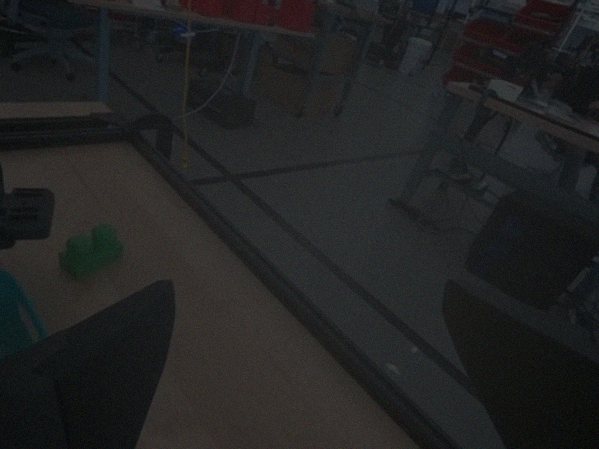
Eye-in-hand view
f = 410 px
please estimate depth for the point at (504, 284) Approximately 2.22 m.
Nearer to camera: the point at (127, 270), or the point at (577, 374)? The point at (577, 374).
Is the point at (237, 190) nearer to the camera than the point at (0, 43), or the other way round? The point at (237, 190) sits closer.
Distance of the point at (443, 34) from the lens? Roughly 5.73 m from the viewpoint.
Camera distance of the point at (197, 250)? About 0.51 m.
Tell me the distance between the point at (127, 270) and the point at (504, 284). The distance is about 2.20 m.
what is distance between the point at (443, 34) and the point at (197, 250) It comes to 6.22 m.
